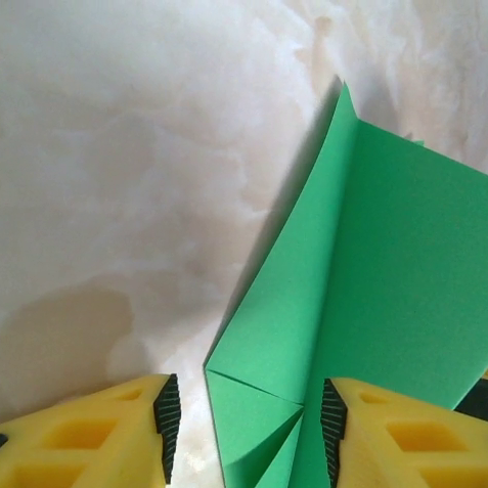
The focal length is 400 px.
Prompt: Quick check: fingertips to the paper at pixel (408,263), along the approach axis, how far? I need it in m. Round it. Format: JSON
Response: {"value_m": 0.04}

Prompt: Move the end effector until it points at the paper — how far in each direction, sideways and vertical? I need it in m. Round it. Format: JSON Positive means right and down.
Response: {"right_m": 0.05, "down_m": -0.01}

